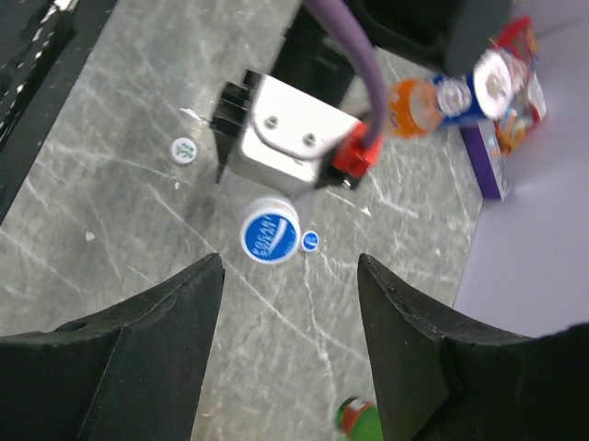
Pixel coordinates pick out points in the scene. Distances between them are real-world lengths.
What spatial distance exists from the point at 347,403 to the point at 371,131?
54.6cm

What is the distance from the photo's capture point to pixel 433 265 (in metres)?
0.675

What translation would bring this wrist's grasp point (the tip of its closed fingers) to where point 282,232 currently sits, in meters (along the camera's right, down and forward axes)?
(-0.003, -0.012, 0.021)

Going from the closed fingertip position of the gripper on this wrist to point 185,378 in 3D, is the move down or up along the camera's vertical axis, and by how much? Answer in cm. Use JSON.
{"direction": "down", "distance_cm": 2.7}

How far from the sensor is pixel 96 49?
375 millimetres

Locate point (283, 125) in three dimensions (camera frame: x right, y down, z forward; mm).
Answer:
(-8, -43, 168)

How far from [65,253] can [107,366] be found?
1.216 ft

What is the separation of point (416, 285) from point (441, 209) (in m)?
0.151

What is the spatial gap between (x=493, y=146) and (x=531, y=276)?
0.250 meters

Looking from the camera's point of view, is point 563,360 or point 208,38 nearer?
point 563,360

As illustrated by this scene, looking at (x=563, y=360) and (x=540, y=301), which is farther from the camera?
(x=540, y=301)

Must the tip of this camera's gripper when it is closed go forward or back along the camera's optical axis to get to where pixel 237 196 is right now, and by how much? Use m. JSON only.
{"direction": "forward", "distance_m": 0.050}

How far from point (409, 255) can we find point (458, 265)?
5.81 inches

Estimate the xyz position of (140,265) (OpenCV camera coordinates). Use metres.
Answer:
(-0.182, 0.053, 0.408)

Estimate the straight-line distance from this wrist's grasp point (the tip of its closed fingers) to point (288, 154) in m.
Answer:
0.053

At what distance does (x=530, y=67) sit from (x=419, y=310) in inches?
31.39

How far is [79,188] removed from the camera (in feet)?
1.224

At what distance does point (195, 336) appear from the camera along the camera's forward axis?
0.111 metres

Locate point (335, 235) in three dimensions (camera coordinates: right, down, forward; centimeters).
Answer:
(5.2, 2.6, 55.1)

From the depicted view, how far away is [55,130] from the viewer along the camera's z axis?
14.18 inches

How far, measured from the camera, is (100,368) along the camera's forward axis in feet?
0.201

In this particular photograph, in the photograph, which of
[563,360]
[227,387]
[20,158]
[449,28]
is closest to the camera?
[563,360]

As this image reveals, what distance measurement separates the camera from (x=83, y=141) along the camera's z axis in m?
0.373

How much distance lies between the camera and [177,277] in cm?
11.2

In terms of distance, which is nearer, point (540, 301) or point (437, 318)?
point (437, 318)

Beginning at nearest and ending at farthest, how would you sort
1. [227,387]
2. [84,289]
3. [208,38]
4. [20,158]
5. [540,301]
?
1. [20,158]
2. [84,289]
3. [208,38]
4. [227,387]
5. [540,301]

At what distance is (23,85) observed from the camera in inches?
13.62
